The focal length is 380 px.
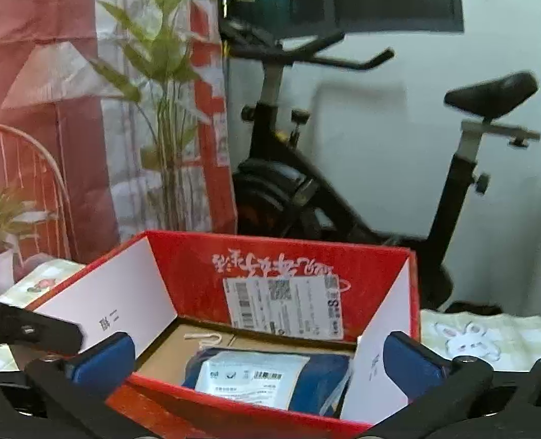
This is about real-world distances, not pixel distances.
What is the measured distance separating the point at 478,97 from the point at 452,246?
22.73 inches

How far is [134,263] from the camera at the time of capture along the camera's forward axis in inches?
16.25

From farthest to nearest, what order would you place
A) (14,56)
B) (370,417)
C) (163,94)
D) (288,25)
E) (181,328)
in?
(288,25) > (163,94) > (14,56) > (181,328) > (370,417)

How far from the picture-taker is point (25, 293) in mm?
543

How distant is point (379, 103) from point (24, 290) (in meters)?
1.129

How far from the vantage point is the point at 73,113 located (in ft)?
2.235

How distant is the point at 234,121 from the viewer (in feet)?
3.982

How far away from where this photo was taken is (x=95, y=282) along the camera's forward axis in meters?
0.353

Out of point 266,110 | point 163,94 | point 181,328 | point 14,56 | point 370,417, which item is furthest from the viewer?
point 266,110

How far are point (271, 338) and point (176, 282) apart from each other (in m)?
0.132

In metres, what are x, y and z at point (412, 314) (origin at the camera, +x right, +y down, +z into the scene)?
(0.102, 0.066, 0.254)

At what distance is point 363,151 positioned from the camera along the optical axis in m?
1.264

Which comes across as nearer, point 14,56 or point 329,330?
point 329,330

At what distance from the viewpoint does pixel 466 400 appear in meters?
0.067

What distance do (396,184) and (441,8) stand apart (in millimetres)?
660

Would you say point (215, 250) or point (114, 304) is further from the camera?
point (215, 250)

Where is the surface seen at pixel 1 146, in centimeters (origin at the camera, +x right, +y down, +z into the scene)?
(-48.5, -14.2, 56.3)

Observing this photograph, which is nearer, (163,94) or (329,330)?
(329,330)

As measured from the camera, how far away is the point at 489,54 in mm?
947

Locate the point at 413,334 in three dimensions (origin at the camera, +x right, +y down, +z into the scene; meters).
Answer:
(0.091, 0.072, 0.222)

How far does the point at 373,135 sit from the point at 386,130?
0.157 feet

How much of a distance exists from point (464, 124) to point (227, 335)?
737 mm

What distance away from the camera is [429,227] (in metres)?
1.198
